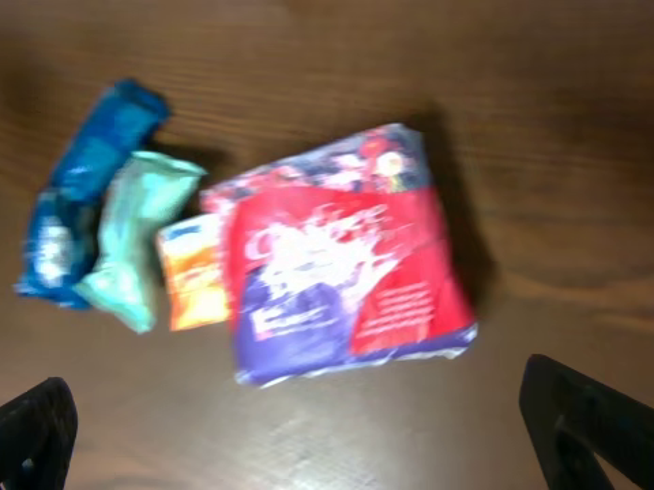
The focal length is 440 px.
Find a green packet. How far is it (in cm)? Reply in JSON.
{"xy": [154, 184], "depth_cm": 28.9}
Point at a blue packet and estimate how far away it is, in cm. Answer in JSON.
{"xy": [130, 113], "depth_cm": 32.9}
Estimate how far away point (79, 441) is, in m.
0.35
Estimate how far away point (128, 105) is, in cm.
33.1
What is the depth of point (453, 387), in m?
0.26
